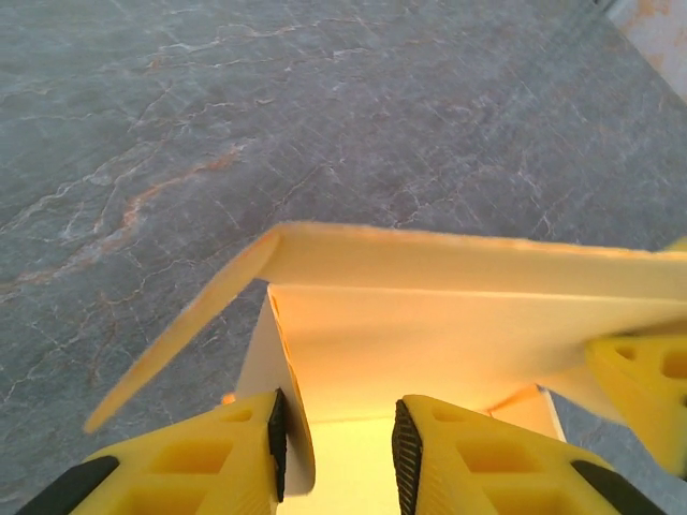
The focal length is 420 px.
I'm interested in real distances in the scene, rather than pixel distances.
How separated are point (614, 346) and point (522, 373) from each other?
0.035 m

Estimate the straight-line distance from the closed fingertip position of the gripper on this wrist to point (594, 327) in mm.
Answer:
81

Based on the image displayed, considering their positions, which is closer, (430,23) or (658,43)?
(430,23)

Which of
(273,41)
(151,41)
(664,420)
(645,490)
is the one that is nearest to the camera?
(664,420)

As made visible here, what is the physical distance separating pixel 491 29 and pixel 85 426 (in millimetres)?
506

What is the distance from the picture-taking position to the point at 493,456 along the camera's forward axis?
71mm

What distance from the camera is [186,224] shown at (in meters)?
0.233

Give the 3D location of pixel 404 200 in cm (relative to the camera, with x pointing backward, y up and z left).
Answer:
(-29.5, 4.1, -4.6)

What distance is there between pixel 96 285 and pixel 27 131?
10.2 cm

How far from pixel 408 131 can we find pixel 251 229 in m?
0.159

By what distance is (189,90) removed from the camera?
0.279 metres

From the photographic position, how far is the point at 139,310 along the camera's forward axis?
204 mm

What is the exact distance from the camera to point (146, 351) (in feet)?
0.642

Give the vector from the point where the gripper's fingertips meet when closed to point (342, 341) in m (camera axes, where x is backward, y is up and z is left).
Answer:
(-0.015, 0.013, 0.000)

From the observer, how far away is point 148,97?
266 millimetres

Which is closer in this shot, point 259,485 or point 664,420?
point 259,485

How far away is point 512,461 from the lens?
69 millimetres

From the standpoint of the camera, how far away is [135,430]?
18.0 cm

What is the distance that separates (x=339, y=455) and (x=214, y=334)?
8.3 centimetres

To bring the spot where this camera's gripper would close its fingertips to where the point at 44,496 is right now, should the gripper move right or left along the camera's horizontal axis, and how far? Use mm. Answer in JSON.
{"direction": "left", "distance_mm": 40}

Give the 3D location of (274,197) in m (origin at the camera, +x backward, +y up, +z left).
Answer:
(-0.261, 0.037, 0.039)

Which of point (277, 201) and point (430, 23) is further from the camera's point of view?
point (430, 23)

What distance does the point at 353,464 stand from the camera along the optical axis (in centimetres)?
18.3

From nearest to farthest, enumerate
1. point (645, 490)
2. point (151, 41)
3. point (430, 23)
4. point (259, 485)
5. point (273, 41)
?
1. point (259, 485)
2. point (645, 490)
3. point (151, 41)
4. point (273, 41)
5. point (430, 23)

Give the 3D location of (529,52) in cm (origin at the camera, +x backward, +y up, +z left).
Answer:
(-46.0, 22.7, -21.1)

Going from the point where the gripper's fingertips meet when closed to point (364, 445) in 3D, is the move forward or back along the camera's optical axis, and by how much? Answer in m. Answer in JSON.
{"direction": "forward", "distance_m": 0.092}

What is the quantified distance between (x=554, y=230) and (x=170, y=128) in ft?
0.950
